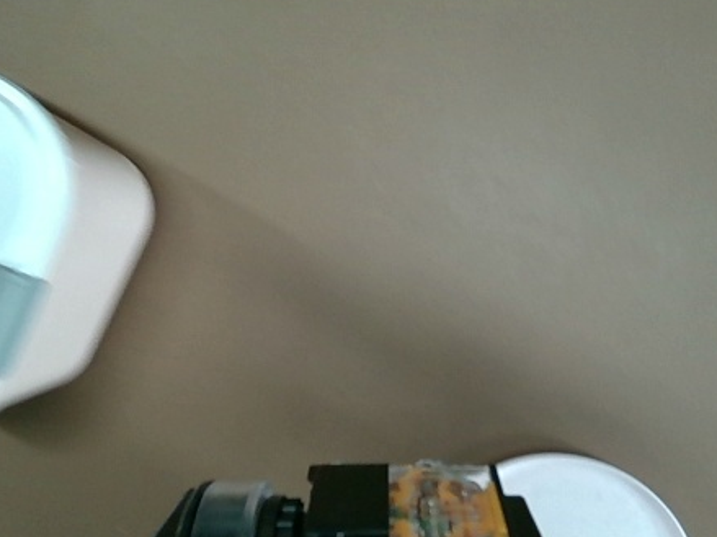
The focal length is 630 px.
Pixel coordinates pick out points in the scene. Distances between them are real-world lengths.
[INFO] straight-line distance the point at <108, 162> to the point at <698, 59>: 40.6 cm
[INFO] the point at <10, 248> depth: 35.3 cm
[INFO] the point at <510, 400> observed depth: 44.4 cm
